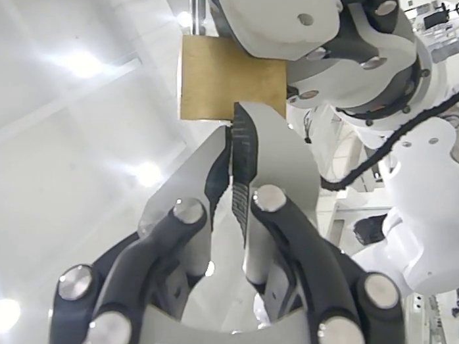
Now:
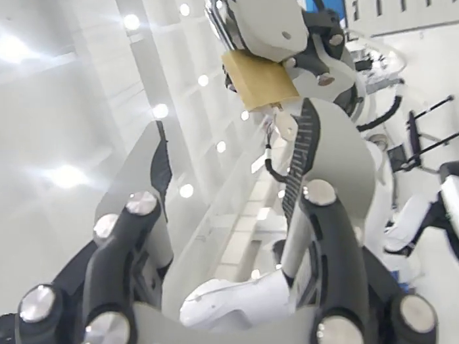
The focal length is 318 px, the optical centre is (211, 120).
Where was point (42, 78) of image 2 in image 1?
[111, 87]
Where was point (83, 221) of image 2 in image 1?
hidden
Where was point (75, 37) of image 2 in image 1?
[136, 43]
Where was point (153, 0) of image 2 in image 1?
out of view
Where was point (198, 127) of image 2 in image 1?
hidden
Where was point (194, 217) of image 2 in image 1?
hidden
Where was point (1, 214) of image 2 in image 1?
[93, 215]
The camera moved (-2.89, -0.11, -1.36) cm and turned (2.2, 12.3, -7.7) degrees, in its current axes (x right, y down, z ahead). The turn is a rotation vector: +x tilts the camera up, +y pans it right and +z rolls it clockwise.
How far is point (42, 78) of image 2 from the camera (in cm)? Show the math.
Match in image 1: (111, 87)
Lens distortion: small
With the camera's turn undone = (111, 87) rotated by (-2.2, -12.3, 7.7) degrees = (35, 78)
Disparity in x = 35 − 42 = -7 px, too small to triangulate
Depth by eye ≈ 324.7 cm
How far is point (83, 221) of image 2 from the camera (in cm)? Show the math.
Match in image 1: hidden, so can't triangulate
Depth by eye ≈ 351.5 cm
